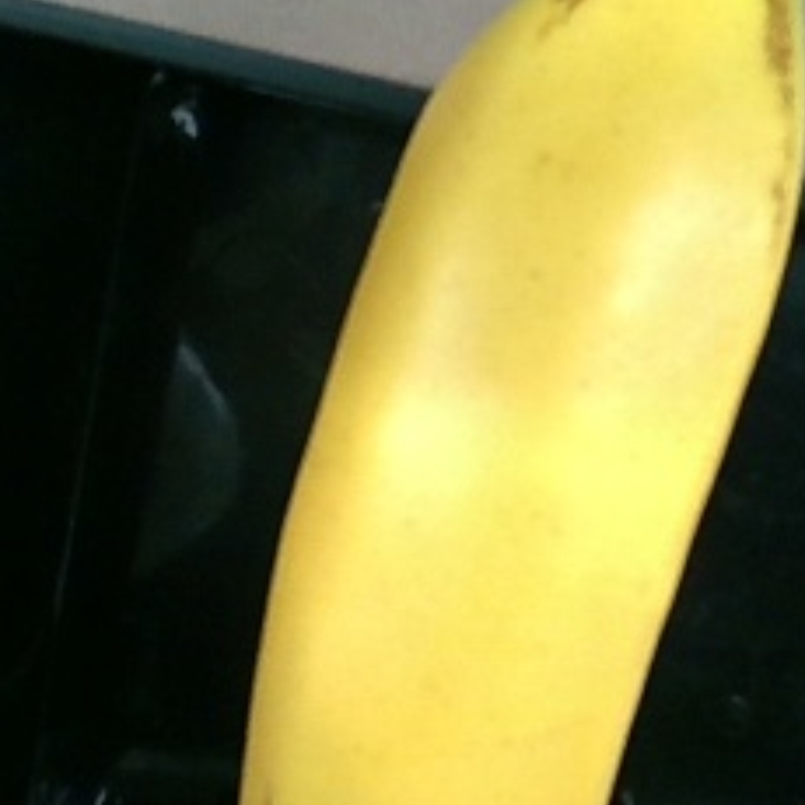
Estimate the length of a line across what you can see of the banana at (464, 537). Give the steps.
Physical size ≈ 3.6 cm
Edge pixels: (295, 492), (674, 593)
Size in pixels = √((674 − 295)² + (593 − 492)²) = 392 px
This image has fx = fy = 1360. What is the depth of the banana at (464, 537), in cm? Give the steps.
Distance = focal length × physical size / size in pixels = 1360 × 3.6 / 392 = 12.5 cm
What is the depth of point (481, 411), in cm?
11.6
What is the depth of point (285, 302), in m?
0.28
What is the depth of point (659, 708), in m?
0.30
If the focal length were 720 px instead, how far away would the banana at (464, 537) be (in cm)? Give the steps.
Distance = focal length × physical size / size in pixels = 720 × 3.6 / 392 = 6.6 cm
